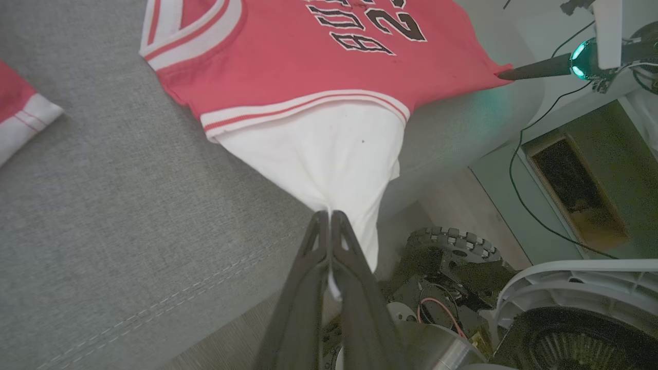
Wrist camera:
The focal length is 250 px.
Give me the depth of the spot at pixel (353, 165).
13.2 centimetres

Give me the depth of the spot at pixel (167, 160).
15.8 centimetres

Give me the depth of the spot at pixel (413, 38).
28.7 centimetres

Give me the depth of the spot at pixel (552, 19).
71.7 centimetres

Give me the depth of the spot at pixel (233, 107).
15.9 centimetres

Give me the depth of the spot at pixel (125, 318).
14.0 centimetres

